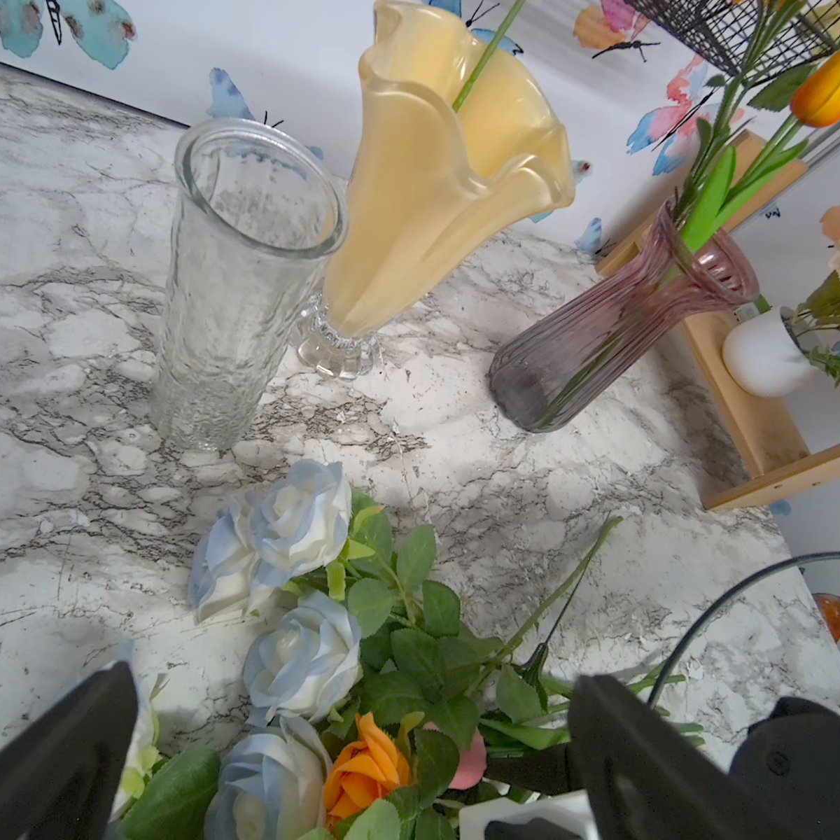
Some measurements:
**Question:** Copying the photo's arrangement of the purple vase at (556, 365) and the orange bloom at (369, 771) onto a shelf, which side would the orange bloom occupy, left or right?
1) left 2) right
**Answer:** 1) left

**Question:** If the camera photo were rotated 360 degrees, which side of the orange bloom would the purple vase at (556, 365) appear on: right or left?
1) left 2) right
**Answer:** 2) right

**Question:** If y coordinates were measured upward from the bottom edge of the photo, which of the orange bloom or the yellow vase at (453, 173) would have the smaller y?
1) the orange bloom 2) the yellow vase
**Answer:** 1) the orange bloom

